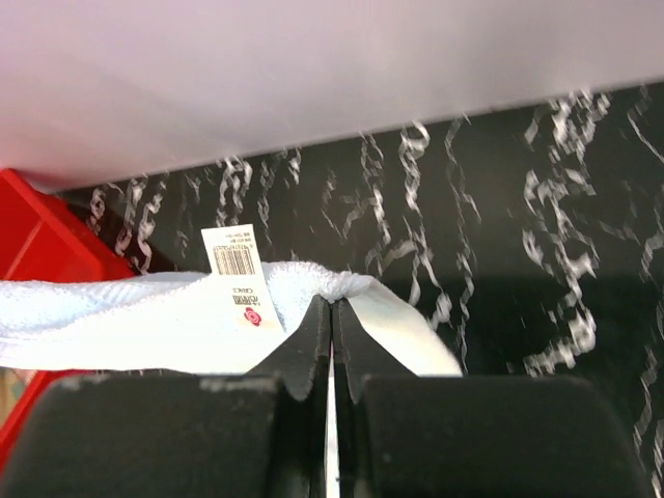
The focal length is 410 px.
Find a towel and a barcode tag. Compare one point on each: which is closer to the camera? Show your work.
Towel: pixel (158, 321), depth ≈ 20.5 cm
Barcode tag: pixel (231, 248), depth ≈ 16.2 cm
Depths: 16.2 < 20.5
Closer to the camera: barcode tag
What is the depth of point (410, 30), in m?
0.29
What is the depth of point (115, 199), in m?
0.56
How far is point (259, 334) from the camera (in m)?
0.17
